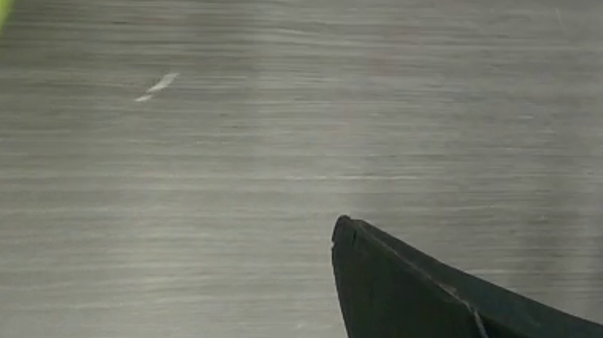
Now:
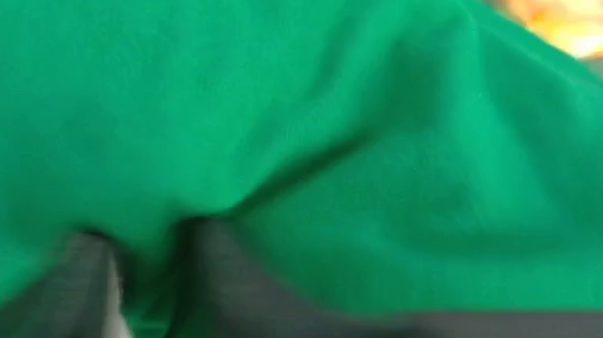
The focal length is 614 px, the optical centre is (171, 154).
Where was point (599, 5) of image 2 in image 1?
out of view
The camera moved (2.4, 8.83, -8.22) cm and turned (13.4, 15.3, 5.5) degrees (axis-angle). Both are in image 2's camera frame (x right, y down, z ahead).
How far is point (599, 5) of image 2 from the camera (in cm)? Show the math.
Match in image 1: out of view, so can't triangulate
Estimated depth ≈ 52.8 cm
